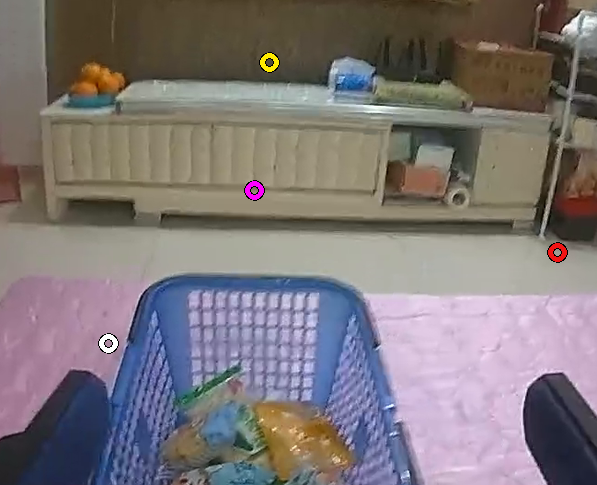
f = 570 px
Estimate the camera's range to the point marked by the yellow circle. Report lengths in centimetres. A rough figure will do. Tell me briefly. About 197 cm from the camera.
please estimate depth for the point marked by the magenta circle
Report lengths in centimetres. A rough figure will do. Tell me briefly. Depth: 180 cm.
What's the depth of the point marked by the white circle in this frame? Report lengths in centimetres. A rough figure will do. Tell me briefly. 57 cm, roughly.
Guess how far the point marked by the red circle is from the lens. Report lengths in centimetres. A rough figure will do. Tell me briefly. 180 cm from the camera.
